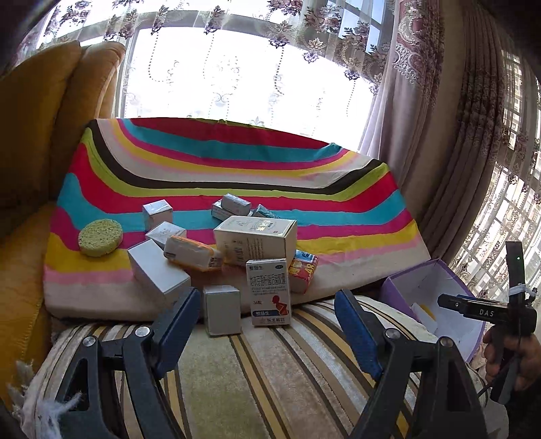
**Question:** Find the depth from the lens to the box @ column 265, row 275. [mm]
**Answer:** 201 millimeters.

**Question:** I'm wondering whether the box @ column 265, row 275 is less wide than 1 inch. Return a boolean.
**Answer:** False

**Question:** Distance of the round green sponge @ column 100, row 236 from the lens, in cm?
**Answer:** 23.5 centimeters.

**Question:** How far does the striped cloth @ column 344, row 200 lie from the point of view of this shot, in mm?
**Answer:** 612 millimeters.

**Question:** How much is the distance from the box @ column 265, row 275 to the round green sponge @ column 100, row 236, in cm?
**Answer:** 24.8 centimeters.

